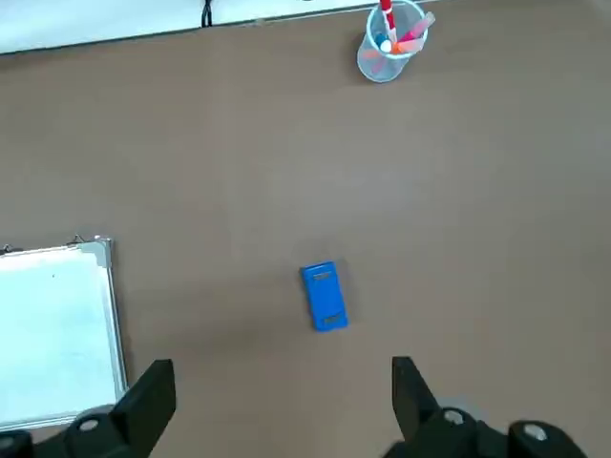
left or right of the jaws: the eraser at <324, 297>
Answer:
To line up with the eraser at <324, 297>, the gripper must shift right.
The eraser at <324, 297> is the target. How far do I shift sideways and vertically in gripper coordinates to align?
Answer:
The alignment correction needed for the eraser at <324, 297> in the gripper frame is 3 centimetres right and 10 centimetres down.
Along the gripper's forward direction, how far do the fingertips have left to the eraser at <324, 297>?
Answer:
Moving straight along its axis, the tool tip reaches the level of the eraser at <324, 297> after 43 centimetres.
